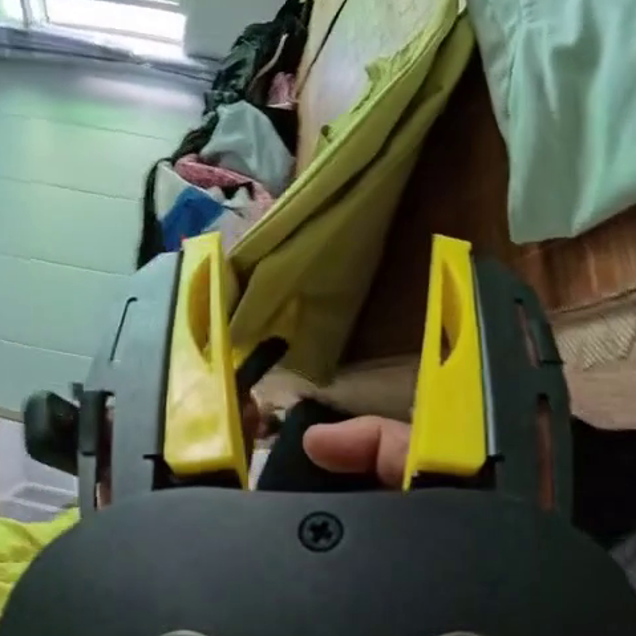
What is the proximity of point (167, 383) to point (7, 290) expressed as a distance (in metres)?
2.85

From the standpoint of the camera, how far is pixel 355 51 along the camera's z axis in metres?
0.56

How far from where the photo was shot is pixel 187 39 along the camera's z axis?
7.370 feet

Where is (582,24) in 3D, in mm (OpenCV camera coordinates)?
(155, -162, 134)

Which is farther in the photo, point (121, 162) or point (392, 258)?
point (121, 162)

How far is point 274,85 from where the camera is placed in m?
1.02

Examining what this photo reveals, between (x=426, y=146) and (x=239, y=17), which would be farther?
(x=239, y=17)

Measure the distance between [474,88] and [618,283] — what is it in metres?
0.22

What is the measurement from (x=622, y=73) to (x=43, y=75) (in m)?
3.73

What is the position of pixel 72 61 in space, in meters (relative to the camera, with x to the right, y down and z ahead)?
(-2.129, -2.035, 2.219)

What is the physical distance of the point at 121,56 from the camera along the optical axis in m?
2.24

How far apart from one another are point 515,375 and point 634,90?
0.17m

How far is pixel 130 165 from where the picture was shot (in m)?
2.44

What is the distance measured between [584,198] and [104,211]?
2.83 metres

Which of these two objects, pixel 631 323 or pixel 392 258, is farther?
pixel 392 258

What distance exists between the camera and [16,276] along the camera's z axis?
2052 mm

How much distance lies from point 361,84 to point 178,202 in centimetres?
68.7

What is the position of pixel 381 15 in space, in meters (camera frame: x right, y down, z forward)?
(0.102, -0.486, 0.464)

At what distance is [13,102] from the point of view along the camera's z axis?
2.08 m

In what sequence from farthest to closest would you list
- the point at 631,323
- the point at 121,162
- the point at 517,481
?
the point at 121,162 → the point at 631,323 → the point at 517,481

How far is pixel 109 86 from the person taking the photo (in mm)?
2396

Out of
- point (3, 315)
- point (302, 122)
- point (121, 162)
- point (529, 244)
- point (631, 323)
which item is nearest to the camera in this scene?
point (631, 323)

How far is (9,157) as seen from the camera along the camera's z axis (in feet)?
6.79
